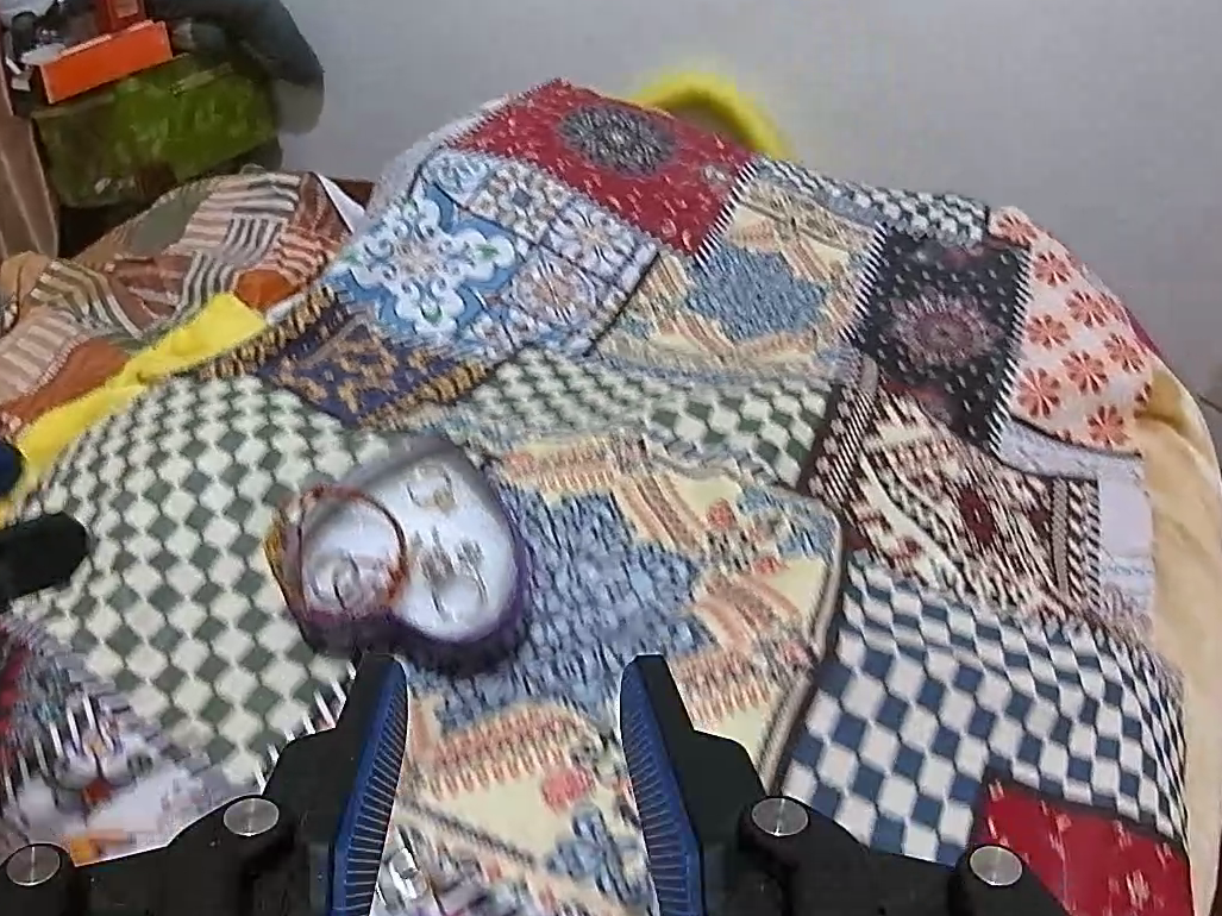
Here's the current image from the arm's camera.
required jaw opening for the tray: 0.101m.
straight-line distance the green box at pixel (148,129) to the tray at pixel (483,648): 1.511m.
